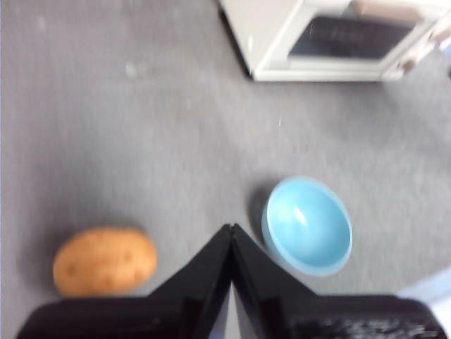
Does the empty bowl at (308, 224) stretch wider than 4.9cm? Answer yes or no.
yes
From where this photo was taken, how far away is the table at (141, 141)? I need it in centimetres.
about 42.8cm
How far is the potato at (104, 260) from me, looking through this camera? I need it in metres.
about 0.294m
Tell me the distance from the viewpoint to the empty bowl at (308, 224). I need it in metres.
about 0.449m
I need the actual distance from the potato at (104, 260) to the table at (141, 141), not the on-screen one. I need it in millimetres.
about 181mm
